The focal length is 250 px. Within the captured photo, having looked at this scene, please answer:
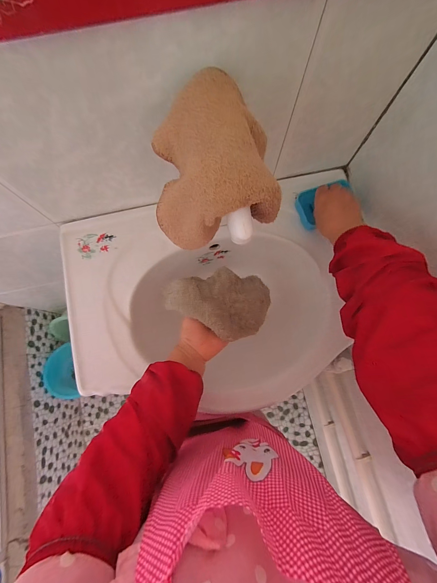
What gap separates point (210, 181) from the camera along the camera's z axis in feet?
0.692

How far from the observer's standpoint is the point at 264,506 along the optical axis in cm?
20.7

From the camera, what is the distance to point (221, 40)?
26.0 centimetres

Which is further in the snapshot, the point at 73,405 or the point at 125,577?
the point at 73,405

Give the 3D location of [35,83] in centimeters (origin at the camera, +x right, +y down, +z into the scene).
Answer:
(-19.3, -21.8, 26.0)

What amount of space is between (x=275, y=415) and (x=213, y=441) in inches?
35.42

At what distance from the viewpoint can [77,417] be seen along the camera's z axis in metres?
1.141

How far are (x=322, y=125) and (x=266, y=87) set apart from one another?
13.6cm

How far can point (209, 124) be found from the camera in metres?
0.213

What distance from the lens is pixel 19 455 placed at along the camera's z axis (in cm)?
84.0

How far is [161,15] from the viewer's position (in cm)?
23.1

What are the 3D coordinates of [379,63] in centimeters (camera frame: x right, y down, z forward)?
(21.0, -29.7, 32.2)

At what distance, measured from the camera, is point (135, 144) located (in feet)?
1.186

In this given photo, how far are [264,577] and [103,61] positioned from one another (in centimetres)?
46.9

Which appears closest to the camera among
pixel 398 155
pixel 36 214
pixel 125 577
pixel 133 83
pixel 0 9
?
pixel 125 577

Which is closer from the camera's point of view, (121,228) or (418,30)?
(418,30)

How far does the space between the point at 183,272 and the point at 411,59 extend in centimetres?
48.2

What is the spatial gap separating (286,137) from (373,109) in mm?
142

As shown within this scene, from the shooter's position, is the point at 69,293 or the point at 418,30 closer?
the point at 418,30

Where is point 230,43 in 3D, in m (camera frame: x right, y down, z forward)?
(0.013, -0.265, 0.264)

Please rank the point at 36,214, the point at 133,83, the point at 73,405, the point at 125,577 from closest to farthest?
the point at 125,577, the point at 133,83, the point at 36,214, the point at 73,405

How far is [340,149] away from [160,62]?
36.2 cm

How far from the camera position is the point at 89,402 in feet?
3.974
